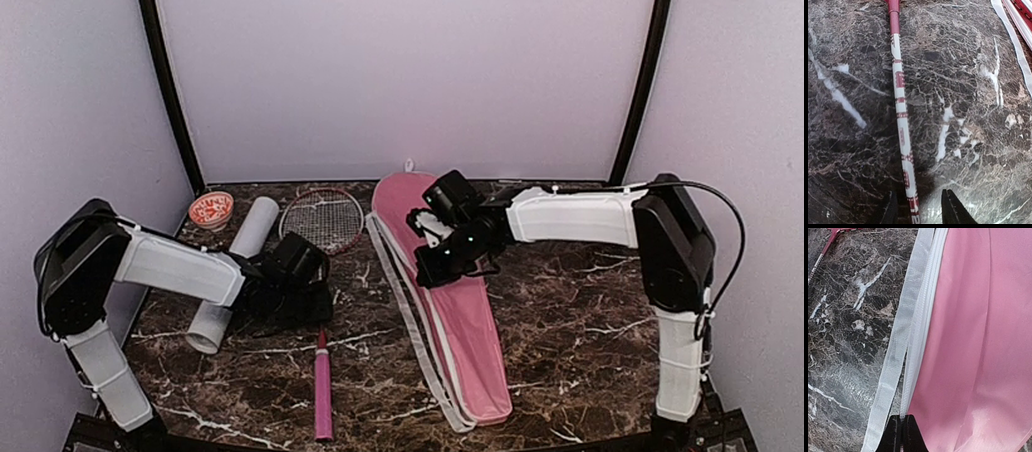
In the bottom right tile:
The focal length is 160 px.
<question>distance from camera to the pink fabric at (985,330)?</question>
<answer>roughly 14.3 cm</answer>
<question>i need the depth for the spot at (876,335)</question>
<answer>roughly 15.8 cm</answer>
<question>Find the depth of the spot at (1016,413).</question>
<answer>roughly 13.3 cm</answer>
